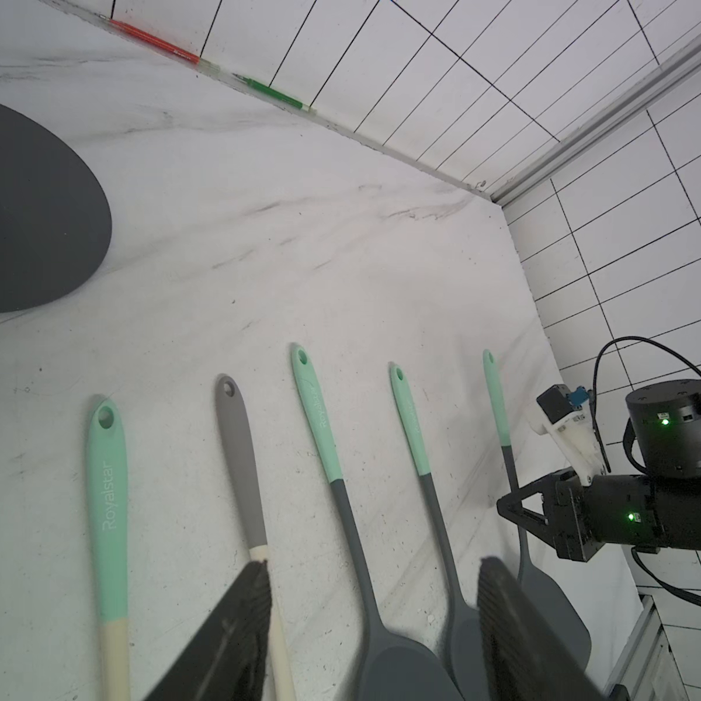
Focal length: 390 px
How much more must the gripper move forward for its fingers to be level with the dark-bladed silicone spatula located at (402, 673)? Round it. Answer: 10 cm
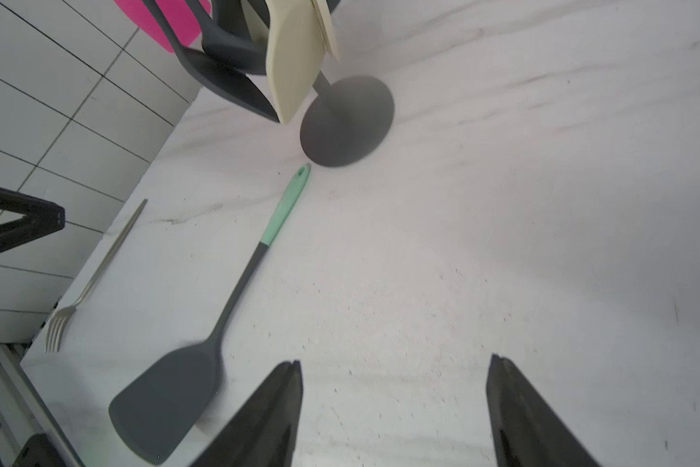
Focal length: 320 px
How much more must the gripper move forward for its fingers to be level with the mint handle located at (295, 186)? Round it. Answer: 31 cm
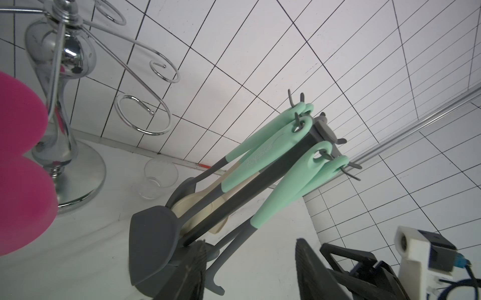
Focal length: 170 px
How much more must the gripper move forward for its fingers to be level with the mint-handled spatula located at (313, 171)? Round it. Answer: 6 cm
